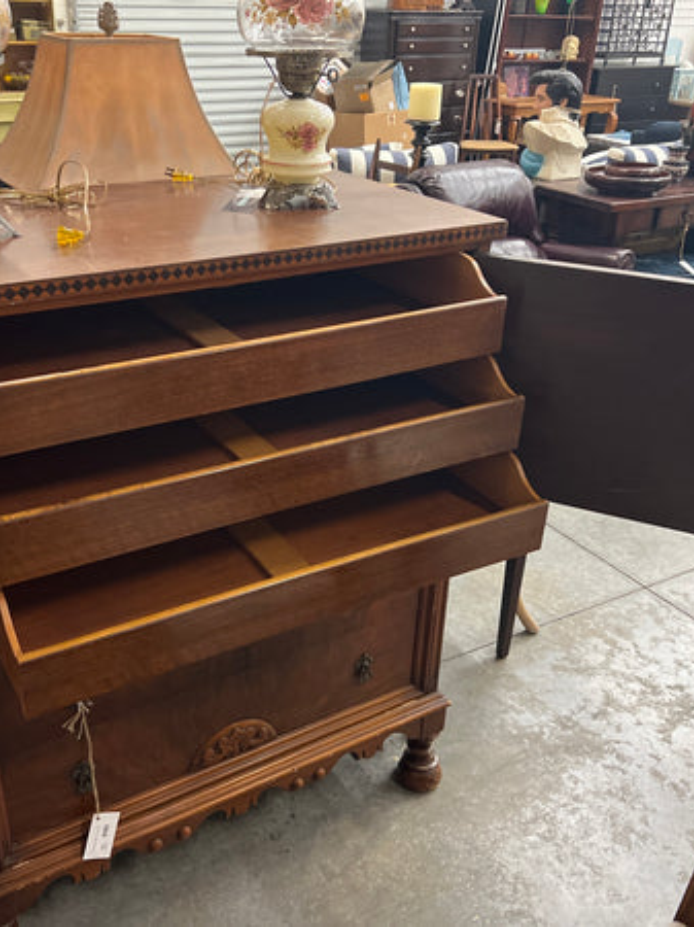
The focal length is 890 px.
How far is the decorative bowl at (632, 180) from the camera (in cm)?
369.9
